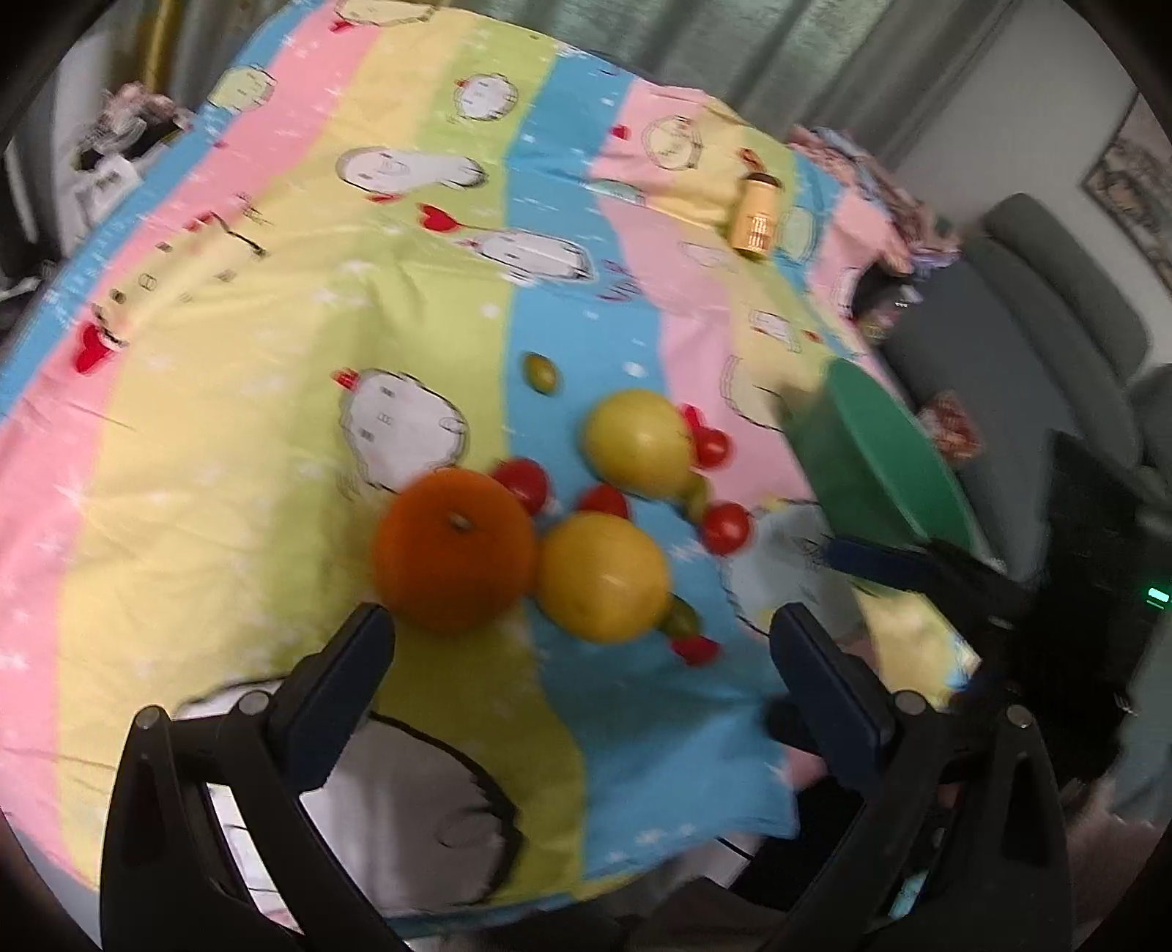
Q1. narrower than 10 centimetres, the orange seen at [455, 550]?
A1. yes

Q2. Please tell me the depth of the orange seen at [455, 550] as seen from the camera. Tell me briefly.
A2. The range from the camera to the orange seen at [455, 550] is 14.7 centimetres.

